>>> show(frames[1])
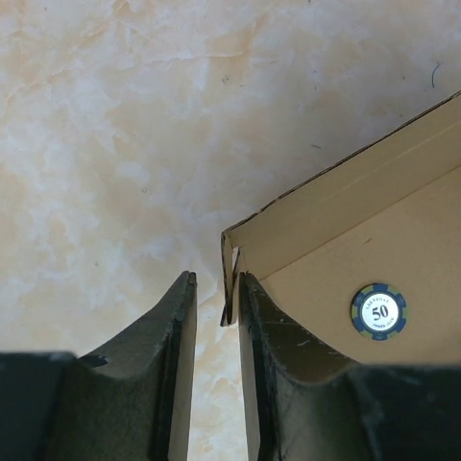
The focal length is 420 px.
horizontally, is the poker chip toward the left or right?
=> Right
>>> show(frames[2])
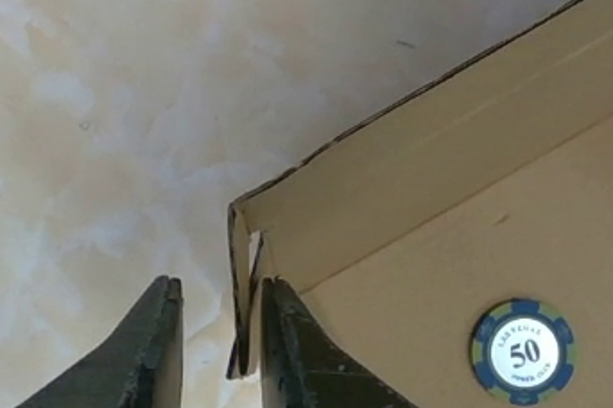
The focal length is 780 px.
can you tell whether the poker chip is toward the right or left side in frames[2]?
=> Right
